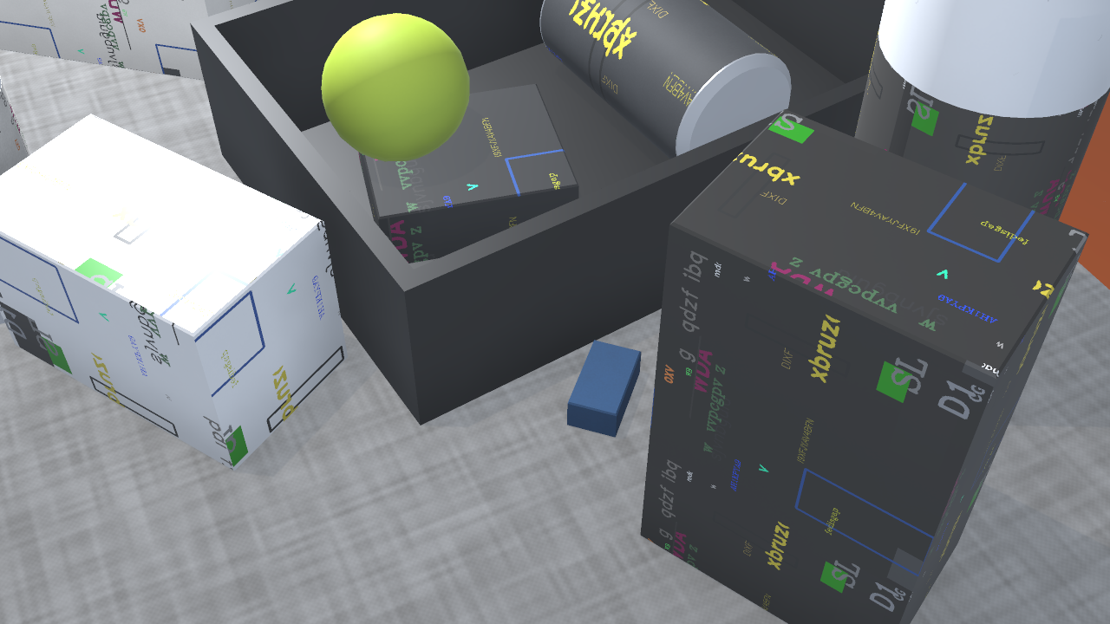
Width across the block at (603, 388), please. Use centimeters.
2.2 centimetres
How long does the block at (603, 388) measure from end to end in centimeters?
3.7 centimetres
